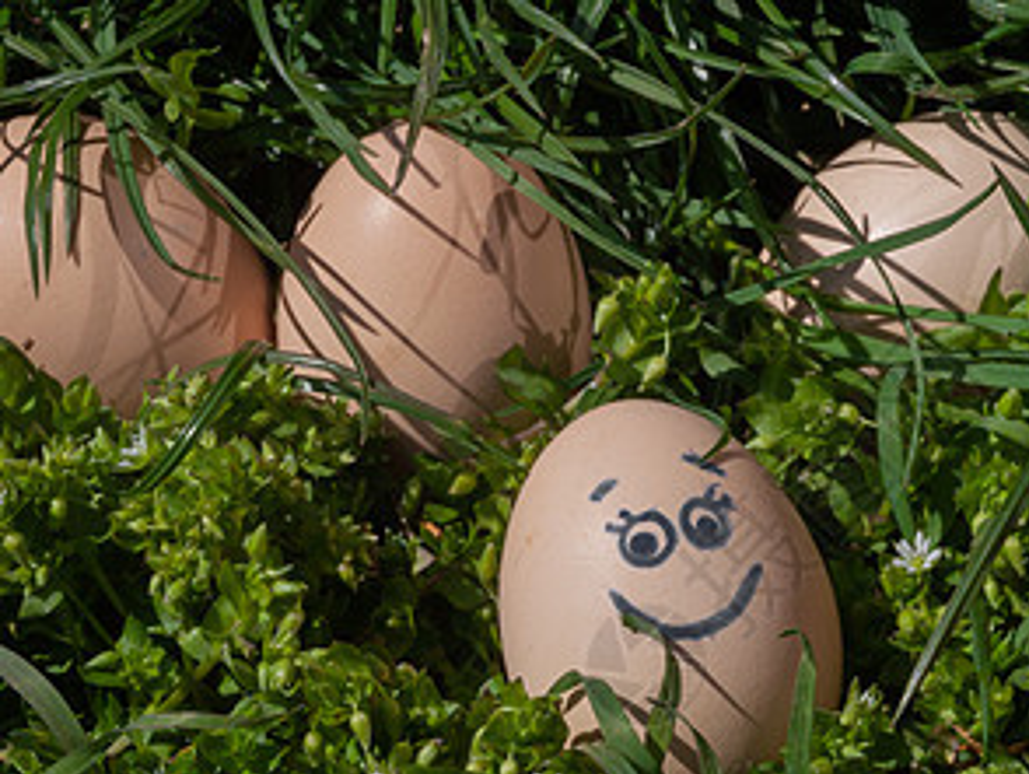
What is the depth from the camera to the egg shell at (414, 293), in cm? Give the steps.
Edges: (296, 223), (592, 337)
True size across the line of sight ≈ 4.3 cm
Apparent size = sqrt((592 - 296)^2 + (337 - 223)^2) = 317 px
Focal length ≈ 4530 px
Depth = focal length * true size / apparent size = 4530 * 4.3 / 317 = 61.4 cm
